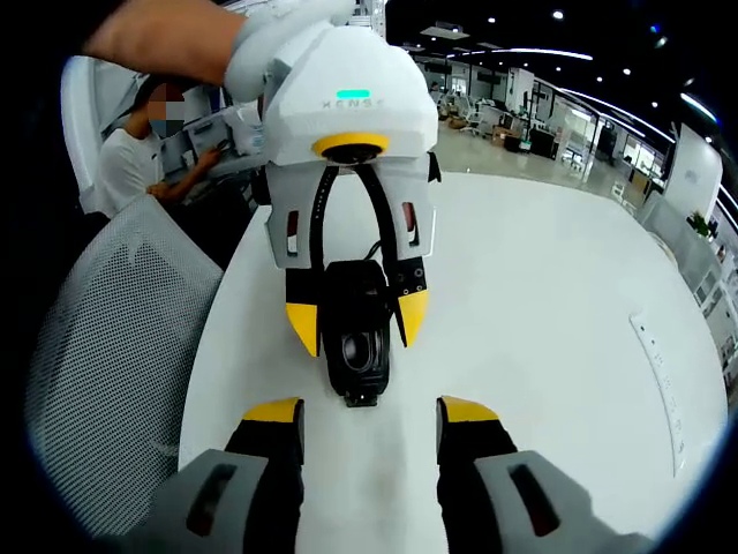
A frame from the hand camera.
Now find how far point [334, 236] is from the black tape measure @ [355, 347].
That's roughly 213 millimeters.
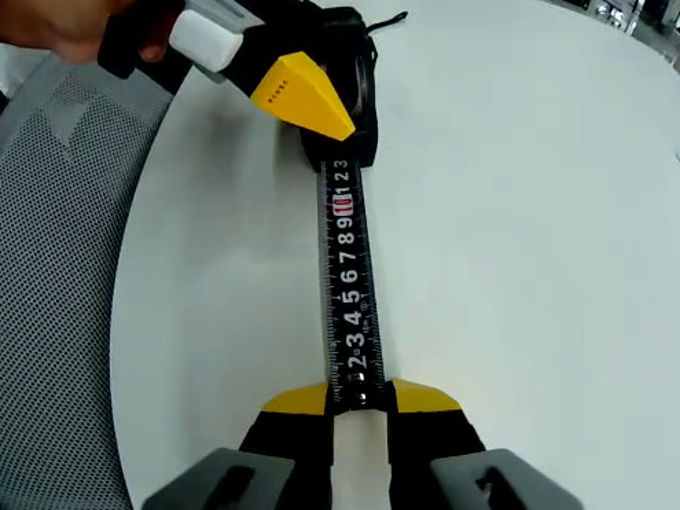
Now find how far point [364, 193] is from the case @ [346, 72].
That's roughly 70 millimeters.
